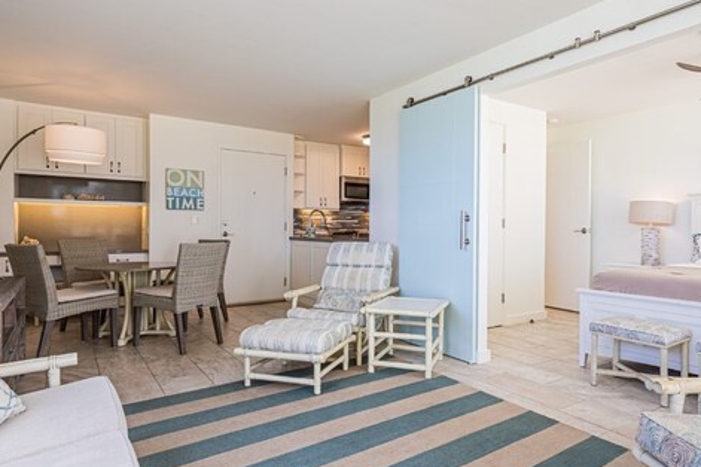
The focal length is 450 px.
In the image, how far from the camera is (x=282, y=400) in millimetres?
2668

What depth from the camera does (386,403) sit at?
2586 millimetres

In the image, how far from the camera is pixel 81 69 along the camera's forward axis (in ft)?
12.4

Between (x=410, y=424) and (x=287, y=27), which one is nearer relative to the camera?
(x=410, y=424)

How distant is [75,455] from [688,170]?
5447mm

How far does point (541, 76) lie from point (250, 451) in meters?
2.79

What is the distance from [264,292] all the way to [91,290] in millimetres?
2492

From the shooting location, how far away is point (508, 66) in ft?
10.1

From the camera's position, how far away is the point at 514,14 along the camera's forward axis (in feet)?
8.81

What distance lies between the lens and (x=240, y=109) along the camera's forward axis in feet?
16.4

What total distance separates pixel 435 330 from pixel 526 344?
0.95 meters

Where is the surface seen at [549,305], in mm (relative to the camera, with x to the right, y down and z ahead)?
(2543, 917, 5559)

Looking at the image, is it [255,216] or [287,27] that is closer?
[287,27]

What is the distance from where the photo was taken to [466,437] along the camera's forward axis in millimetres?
2150

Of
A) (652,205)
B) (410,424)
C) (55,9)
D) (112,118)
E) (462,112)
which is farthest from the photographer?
(112,118)

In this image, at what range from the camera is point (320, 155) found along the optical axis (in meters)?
6.75

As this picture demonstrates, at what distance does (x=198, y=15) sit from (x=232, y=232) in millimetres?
3396

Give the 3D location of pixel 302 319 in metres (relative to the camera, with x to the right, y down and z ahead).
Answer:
(-0.34, 0.62, 3.26)

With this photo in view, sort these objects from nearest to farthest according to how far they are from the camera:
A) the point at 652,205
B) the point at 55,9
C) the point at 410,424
the point at 410,424
the point at 55,9
the point at 652,205

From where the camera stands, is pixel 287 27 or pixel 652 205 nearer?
pixel 287 27

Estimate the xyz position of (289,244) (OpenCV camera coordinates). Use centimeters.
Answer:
(-83, 15, 628)

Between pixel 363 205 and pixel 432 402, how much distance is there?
15.7 ft

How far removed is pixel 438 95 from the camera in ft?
11.9
